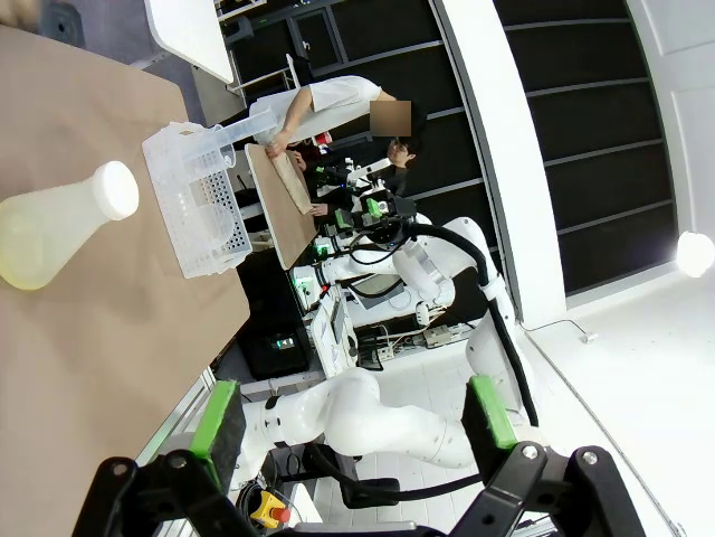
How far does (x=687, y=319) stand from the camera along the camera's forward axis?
3.481m

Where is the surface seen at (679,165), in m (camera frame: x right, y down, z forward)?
(4.313, -1.466, 4.008)

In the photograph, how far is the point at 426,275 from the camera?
781 mm

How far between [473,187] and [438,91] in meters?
1.283

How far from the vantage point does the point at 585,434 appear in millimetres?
2795

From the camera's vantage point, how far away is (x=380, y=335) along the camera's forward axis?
15.609 ft

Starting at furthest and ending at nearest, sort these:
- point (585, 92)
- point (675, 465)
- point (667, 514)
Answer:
point (585, 92)
point (675, 465)
point (667, 514)

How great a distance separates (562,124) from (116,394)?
17.041ft

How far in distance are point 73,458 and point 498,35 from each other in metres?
5.196

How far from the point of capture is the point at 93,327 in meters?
0.426

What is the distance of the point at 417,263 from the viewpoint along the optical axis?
2.540ft

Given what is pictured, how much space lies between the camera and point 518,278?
4700mm

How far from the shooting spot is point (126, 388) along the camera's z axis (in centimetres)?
45.7

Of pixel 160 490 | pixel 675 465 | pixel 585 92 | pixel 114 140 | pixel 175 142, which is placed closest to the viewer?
pixel 160 490

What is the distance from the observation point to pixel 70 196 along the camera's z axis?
0.290 m

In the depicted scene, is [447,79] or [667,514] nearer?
[667,514]

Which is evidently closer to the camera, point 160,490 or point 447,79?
point 160,490

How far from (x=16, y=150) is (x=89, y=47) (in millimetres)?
2144

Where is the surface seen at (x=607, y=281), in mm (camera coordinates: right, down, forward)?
(3420, 85, 4788)

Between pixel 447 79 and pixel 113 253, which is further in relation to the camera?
pixel 447 79

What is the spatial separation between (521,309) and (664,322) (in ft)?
6.069

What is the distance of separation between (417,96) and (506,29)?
1448mm

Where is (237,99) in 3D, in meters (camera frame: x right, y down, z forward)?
(-1.419, -2.098, 4.377)
